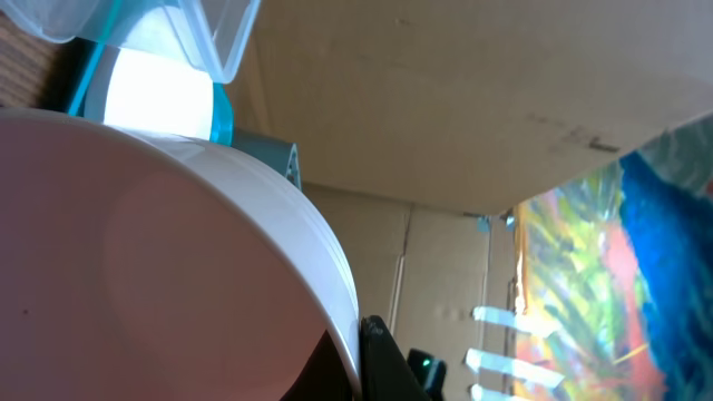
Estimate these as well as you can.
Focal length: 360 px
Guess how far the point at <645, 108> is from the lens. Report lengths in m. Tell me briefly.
Depth: 0.603 m.
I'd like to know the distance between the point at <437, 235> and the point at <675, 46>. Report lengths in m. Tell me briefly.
roughly 0.883 m
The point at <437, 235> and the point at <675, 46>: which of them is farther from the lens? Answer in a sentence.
That's the point at <437, 235>.
